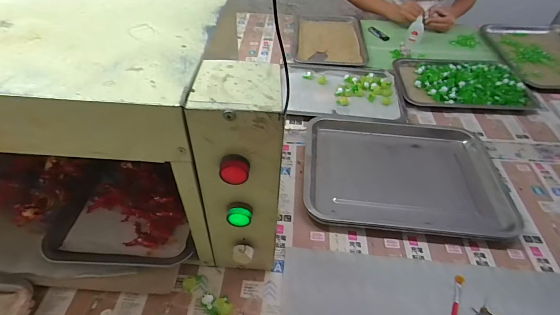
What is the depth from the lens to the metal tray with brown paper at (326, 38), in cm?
95.7
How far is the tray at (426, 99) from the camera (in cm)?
81.4
